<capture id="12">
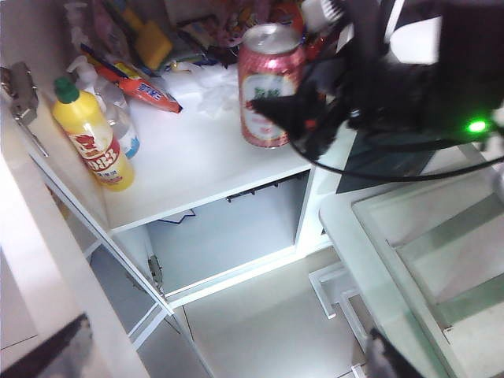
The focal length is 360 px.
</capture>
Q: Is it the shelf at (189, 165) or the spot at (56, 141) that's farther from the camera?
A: shelf at (189, 165)
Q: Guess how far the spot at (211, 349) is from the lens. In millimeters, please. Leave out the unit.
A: 1005
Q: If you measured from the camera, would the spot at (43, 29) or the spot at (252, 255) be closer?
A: spot at (43, 29)
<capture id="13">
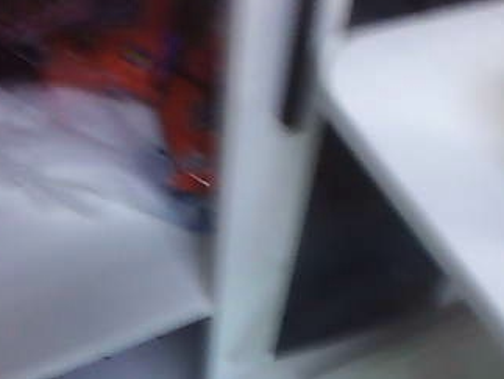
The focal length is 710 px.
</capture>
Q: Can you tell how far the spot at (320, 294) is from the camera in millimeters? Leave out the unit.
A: 697
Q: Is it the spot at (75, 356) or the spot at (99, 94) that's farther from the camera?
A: spot at (99, 94)
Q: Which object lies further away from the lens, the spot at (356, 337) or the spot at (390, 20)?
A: spot at (356, 337)
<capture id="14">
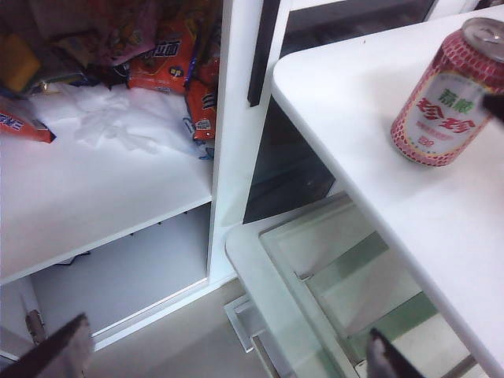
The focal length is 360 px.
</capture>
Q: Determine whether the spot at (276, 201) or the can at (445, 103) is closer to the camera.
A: can at (445, 103)
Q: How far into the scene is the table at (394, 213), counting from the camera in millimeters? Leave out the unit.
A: 298
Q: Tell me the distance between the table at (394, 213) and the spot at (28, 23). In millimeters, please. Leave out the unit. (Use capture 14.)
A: 870
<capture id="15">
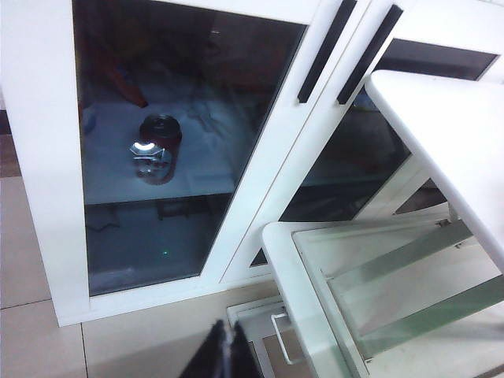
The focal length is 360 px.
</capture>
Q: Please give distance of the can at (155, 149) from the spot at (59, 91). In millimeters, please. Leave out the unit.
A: 192
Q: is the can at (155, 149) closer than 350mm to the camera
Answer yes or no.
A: no
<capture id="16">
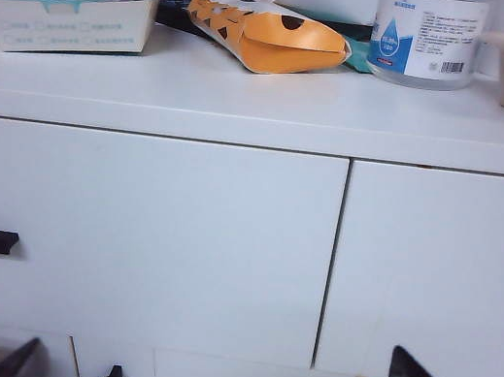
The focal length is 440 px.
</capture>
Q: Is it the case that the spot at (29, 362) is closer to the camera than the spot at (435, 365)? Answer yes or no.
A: yes
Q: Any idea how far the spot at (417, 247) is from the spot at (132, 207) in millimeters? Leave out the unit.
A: 188
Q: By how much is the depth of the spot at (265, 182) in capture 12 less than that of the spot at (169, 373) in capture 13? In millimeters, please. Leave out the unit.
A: 345
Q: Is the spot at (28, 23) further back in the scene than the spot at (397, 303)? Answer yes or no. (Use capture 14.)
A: yes
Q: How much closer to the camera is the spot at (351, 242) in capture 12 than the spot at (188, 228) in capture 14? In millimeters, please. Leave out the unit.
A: 349
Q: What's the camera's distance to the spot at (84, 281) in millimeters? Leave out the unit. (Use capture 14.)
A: 967
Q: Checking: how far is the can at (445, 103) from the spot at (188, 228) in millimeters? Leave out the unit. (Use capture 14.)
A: 898
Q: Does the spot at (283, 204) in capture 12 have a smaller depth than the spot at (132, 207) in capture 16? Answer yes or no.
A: no
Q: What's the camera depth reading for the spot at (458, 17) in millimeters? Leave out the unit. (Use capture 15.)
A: 503
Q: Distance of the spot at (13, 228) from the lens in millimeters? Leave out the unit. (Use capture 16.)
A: 317
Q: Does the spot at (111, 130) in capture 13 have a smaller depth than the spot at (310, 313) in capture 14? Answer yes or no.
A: no
